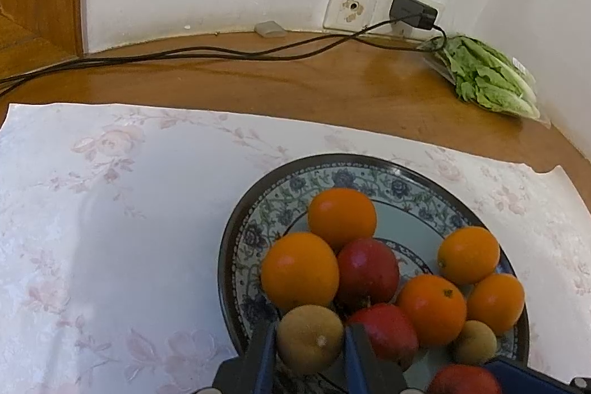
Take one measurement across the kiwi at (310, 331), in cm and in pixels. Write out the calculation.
True size ~ 2.5 cm
Edges: (310, 305), (310, 375)
Apparent size = 375 - 305 = 70 px
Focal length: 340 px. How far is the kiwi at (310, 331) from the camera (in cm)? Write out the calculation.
Depth = focal length * true size / apparent size = 340 * 2.5 / 70 = 12.1 cm
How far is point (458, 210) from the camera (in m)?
0.215
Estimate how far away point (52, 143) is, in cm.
18.4
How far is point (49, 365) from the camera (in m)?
0.110
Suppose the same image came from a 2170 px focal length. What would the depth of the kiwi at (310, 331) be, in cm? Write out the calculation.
Depth = focal length * true size / apparent size = 2170 * 2.5 / 70 = 77.5 cm
